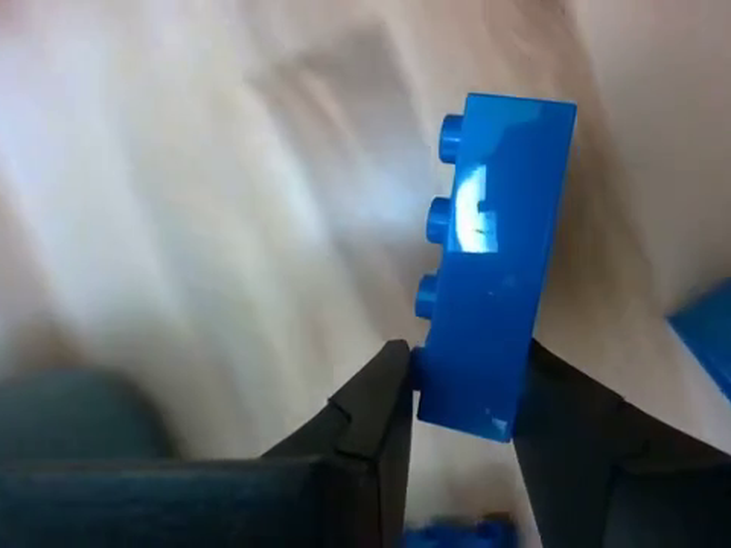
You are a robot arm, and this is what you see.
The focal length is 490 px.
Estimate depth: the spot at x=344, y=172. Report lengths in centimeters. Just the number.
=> 13.9
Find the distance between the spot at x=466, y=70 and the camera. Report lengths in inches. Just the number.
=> 5.0
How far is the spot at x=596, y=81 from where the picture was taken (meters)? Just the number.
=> 0.118
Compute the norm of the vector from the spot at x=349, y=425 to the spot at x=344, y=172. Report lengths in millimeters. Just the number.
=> 87
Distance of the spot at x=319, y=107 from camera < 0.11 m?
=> No.
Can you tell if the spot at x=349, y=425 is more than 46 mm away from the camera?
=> Yes.
